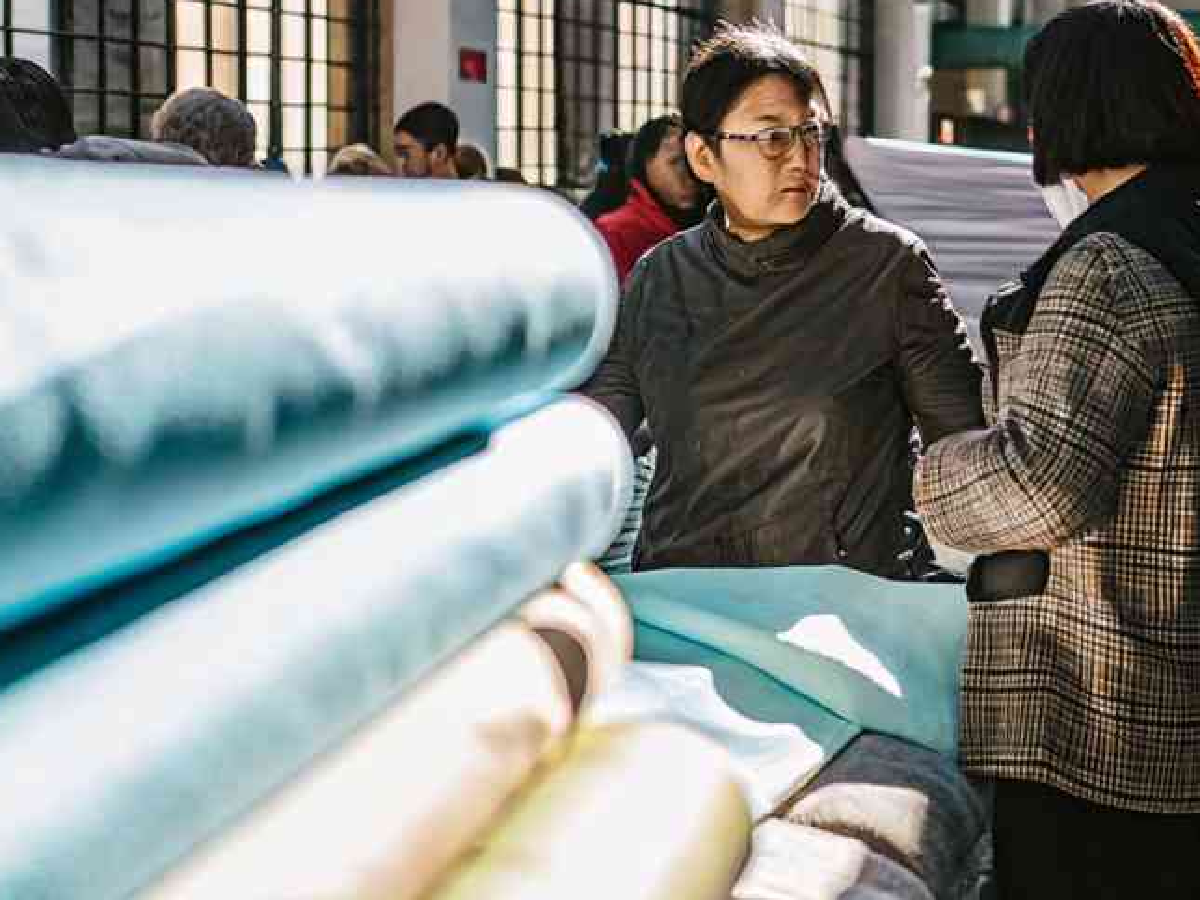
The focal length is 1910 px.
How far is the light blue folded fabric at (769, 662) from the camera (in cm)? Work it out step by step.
Edges: (634, 653), (962, 659)
Actual span ~ 33.5 cm
Apparent span = sqrt((962 - 634)**2 + (659 - 653)**2) = 328 px
Distance from the camera = focal length * actual span / apparent span = 1910 * 33.5 / 328 = 195.1 cm
